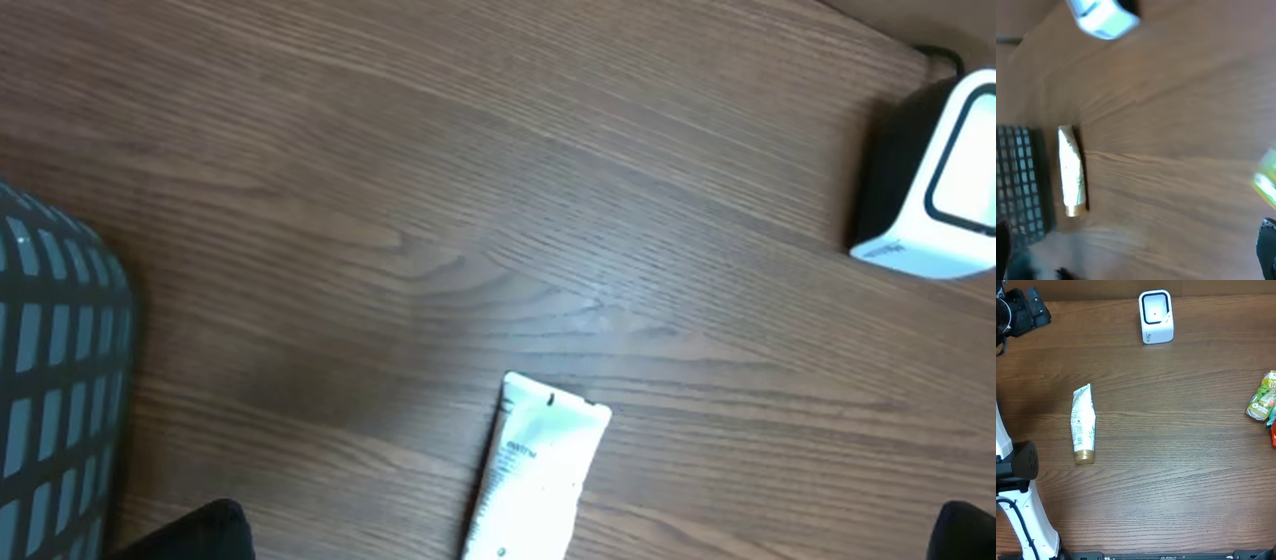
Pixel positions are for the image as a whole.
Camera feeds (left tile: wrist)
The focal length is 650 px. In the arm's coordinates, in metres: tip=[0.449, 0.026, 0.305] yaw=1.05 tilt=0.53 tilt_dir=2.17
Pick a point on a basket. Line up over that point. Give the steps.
Basket: pixel (22, 427)
Where the gripper would land: (451, 374)
Gap right in the image ~ -0.166 m
Gap up in the image ~ -0.011 m
Image right, in the arm's axes = (cos(yaw), sin(yaw)) = (cos(1.05), sin(1.05)) = (0.498, 0.867)
Image up, in the arm's axes = (-sin(yaw), cos(yaw)) = (-0.867, 0.498)
Move = gap right * image right + gap up * image up = -0.166 * (0.498, 0.867) + (-0.011) * (-0.867, 0.498) = (-0.073, -0.149) m
Goal = tip + move = (0.449, 0.026) + (-0.073, -0.149) = (0.376, -0.123) m
Length of the move = sqrt((-0.073)**2 + (-0.149)**2) = 0.166 m
Lined up before moving (within 0.02 m)? 0.166 >= 0.02, so no
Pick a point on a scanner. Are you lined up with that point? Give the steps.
Scanner: pixel (962, 175)
Where the gripper would land: (451, 374)
Gap right in the image ~ 0.301 m
Gap up in the image ~ 0.127 m
Image right, in the arm's axes = (cos(yaw), sin(yaw)) = (cos(1.05), sin(1.05)) = (0.498, 0.867)
Image up, in the arm's axes = (-sin(yaw), cos(yaw)) = (-0.867, 0.498)
Move = gap right * image right + gap up * image up = 0.301 * (0.498, 0.867) + 0.127 * (-0.867, 0.498) = (0.040, 0.324) m
Goal = tip + move = (0.449, 0.026) + (0.040, 0.324) = (0.489, 0.350) m
Length of the move = sqrt(0.040**2 + 0.324**2) = 0.326 m
Lined up (within 0.02 m)? 0.326 >= 0.02, so no
